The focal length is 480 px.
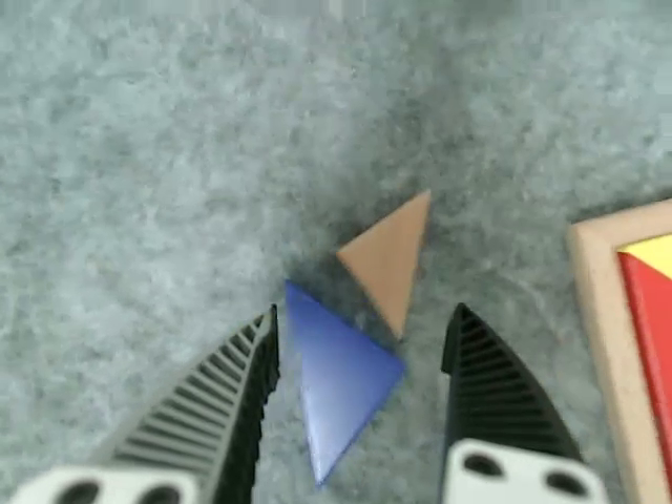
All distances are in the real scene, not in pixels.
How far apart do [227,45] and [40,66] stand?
0.218 feet

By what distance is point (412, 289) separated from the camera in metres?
0.149

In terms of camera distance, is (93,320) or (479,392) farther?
(93,320)

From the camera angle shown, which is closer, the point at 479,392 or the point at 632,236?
the point at 479,392

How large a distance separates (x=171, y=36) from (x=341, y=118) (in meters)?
0.063

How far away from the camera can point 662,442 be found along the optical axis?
0.461ft

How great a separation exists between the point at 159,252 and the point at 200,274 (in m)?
0.016

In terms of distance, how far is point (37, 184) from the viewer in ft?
0.537

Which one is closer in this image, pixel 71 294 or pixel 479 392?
pixel 479 392

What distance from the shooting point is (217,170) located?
0.156 m

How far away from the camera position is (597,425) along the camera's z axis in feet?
0.491

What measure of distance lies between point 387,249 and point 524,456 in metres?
0.077

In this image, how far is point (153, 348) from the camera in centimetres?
15.8

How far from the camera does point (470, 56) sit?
5.58 inches

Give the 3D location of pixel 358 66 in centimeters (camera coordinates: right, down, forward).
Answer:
(1.0, -5.5, 14.5)

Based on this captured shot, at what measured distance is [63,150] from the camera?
0.163m

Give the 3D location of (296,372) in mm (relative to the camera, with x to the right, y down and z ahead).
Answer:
(-9, 38, 147)

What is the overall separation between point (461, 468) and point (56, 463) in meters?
0.150

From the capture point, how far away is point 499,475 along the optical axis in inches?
2.87

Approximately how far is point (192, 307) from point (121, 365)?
31mm

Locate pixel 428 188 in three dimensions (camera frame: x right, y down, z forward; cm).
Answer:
(3.2, -1.8, 14.6)
